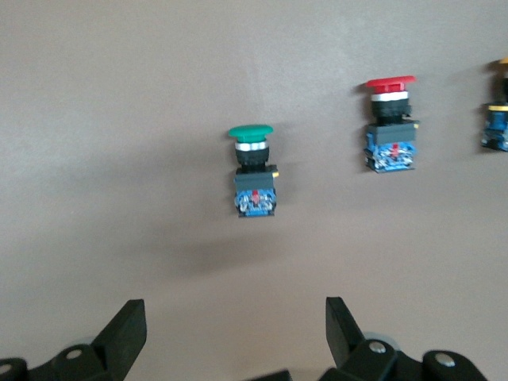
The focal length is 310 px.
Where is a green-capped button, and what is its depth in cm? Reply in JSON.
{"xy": [252, 132], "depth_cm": 24.8}
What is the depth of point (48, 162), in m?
0.287
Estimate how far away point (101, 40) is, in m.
0.261
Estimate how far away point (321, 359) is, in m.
0.339
